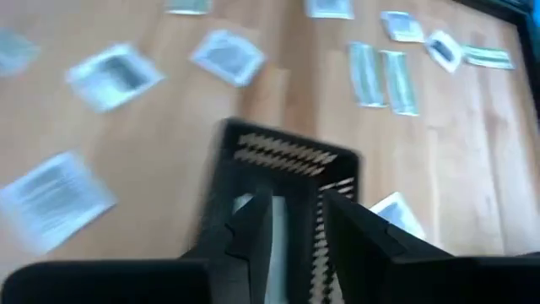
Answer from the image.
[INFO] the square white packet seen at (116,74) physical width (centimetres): 6.2
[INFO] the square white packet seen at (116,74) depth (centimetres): 23.9
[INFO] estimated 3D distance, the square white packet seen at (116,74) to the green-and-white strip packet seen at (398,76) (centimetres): 30.4
